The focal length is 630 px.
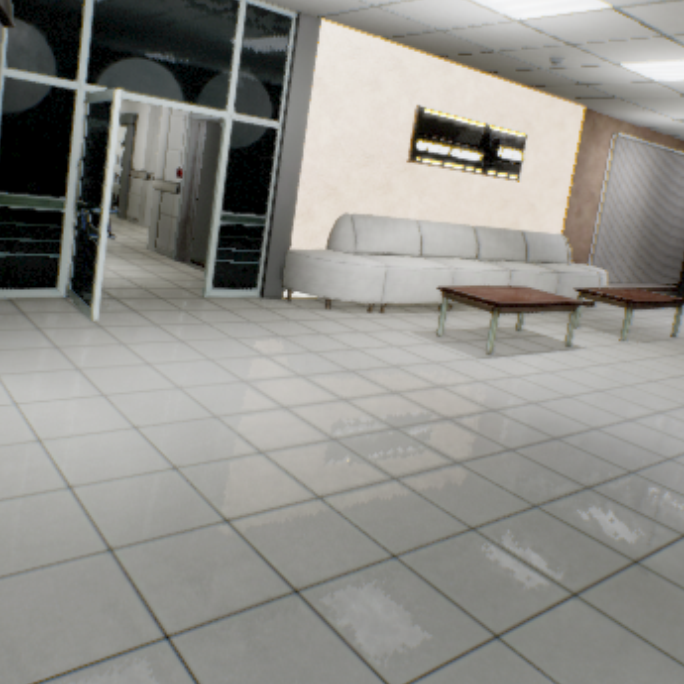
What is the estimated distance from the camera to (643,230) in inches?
502

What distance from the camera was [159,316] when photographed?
5904 millimetres

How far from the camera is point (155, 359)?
4665 mm

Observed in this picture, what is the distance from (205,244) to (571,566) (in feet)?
24.7

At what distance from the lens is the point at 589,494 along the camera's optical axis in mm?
3660

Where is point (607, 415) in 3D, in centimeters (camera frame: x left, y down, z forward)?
(-200, 52, 511)

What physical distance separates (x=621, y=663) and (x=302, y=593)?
3.60 ft

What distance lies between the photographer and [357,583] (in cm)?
254

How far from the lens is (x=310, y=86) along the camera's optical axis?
6990 mm

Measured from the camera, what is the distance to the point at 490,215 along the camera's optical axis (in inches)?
385

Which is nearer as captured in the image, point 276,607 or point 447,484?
point 276,607

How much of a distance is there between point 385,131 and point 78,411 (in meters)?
5.74

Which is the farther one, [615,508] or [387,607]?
[615,508]

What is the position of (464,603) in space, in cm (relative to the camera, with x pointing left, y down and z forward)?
(-44, 94, 255)

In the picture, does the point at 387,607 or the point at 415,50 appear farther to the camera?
the point at 415,50

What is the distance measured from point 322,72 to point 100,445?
5402mm

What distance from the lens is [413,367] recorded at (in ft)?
18.2

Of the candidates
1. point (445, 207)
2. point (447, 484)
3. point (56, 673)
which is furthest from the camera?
point (445, 207)

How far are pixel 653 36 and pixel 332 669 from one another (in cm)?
642

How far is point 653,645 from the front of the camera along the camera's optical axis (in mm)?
2516

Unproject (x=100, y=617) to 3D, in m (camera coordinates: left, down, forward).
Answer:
(0.78, 0.86, 2.13)

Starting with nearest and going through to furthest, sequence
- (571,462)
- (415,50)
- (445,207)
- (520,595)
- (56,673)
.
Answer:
(56,673), (520,595), (571,462), (415,50), (445,207)

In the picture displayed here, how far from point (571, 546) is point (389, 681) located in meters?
1.33
